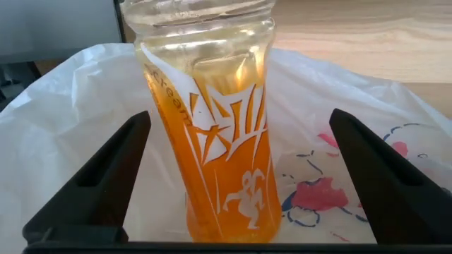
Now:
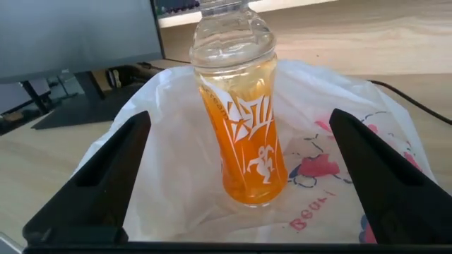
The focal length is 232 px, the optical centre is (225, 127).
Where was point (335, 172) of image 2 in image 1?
[342, 204]
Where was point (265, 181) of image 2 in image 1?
[251, 226]
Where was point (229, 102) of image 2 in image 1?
[192, 95]
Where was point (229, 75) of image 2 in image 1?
[194, 41]
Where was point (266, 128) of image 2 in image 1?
[255, 143]
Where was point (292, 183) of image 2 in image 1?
[286, 220]
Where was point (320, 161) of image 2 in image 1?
[322, 187]
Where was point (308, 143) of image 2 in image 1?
[303, 161]
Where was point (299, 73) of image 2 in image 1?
[299, 67]
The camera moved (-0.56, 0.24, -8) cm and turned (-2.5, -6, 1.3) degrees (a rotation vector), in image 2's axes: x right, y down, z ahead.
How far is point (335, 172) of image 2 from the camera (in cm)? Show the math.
Same point in image 1: (342, 204)
Lens distortion: small
With the camera's turn undone = (342, 204) rotated by (2.5, 6, -1.3) degrees = (374, 194)
Parallax in x = 374 - 335 = 39 px
Pixels from centre = 374 - 225 = 149 px
Depth = (focal length * move right - pixels from centre * move ahead) / parallax = (232 * (-0.56) - 149 * (-8)) / 39 = (-129.92 - (-1192)) / 39 = 1062.08 / 39 = 27.2 cm
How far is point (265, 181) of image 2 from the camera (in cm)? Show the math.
Same point in image 1: (251, 226)
Lens distortion: small
With the camera's turn undone = (251, 226) rotated by (2.5, 6, -1.3) degrees = (277, 215)
Parallax in y = 215 - 181 = 34 px
Pixels from centre = 215 - 127 = 88 px
Depth = (focal length * move down - pixels from centre * move ahead) / parallax = (232 * 0.24 - 88 * (-8)) / 34 = (55.68 - (-704)) / 34 = 759.68 / 34 = 22.3 cm
